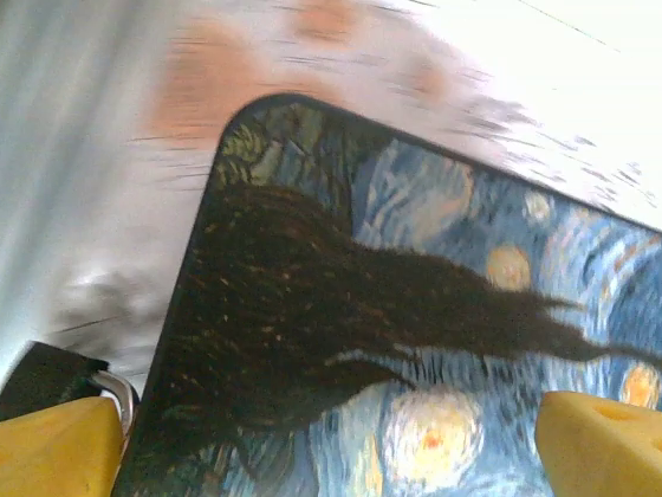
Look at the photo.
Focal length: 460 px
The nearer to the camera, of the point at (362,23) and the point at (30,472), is the point at (30,472).
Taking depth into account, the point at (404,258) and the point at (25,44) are 6 inches apart.
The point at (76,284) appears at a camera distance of 6 inches.
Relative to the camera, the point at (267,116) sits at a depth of 6 inches.
